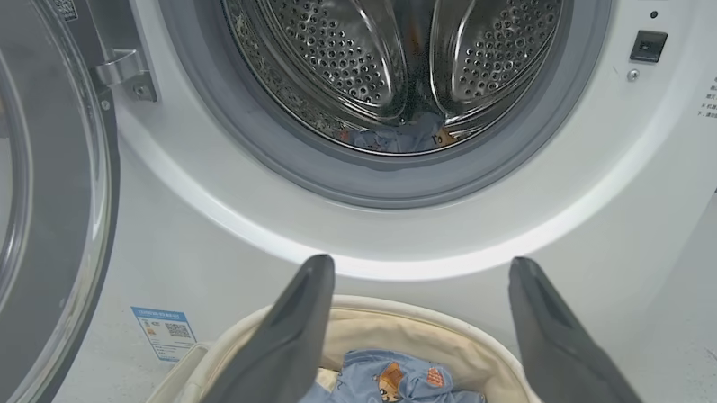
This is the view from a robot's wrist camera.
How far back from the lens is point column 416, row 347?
457 millimeters

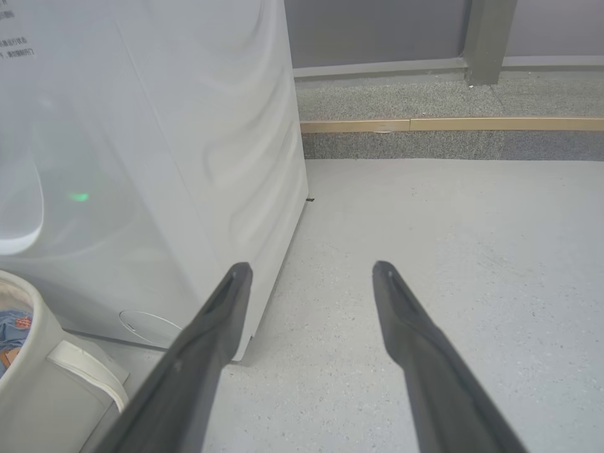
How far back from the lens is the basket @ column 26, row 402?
303 millimeters

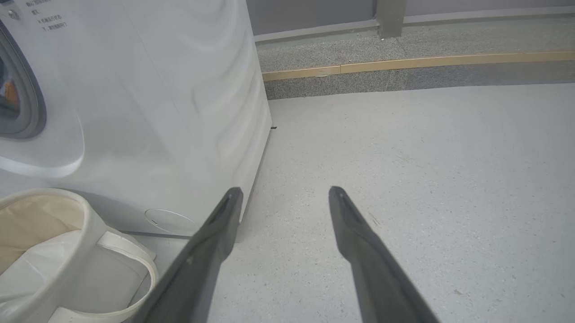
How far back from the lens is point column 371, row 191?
531 millimeters

